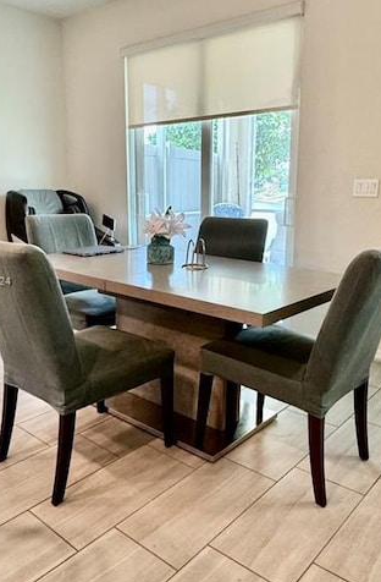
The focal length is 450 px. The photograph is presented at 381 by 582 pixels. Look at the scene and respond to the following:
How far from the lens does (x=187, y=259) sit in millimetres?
2411

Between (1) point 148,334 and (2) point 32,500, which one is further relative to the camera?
(1) point 148,334

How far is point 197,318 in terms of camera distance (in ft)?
6.84

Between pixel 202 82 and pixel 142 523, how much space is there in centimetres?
309

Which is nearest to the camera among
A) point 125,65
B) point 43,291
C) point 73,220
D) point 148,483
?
point 43,291

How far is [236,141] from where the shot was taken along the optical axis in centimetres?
353

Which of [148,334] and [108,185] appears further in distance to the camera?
[108,185]

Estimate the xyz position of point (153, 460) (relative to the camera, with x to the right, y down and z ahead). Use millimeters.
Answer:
(-144, 703, 1935)

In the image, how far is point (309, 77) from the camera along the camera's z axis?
286 centimetres

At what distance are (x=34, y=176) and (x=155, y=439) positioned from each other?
11.2 feet

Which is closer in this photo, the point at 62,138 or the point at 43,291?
the point at 43,291

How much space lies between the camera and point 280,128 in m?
3.17

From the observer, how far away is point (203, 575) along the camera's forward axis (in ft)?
4.45

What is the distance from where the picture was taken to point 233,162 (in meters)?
3.57

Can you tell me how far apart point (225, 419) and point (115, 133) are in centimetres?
315

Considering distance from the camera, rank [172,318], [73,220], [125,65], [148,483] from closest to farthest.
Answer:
[148,483]
[172,318]
[73,220]
[125,65]

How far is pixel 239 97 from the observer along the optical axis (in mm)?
3275

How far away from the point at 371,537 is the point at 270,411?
0.92m

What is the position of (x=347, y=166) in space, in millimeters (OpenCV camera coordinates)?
(1016, -802, 2783)

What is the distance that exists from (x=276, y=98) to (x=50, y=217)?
1.71m

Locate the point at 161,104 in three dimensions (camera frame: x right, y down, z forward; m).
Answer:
(-0.22, -1.58, 3.83)

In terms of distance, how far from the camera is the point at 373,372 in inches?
108

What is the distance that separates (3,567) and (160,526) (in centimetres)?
47
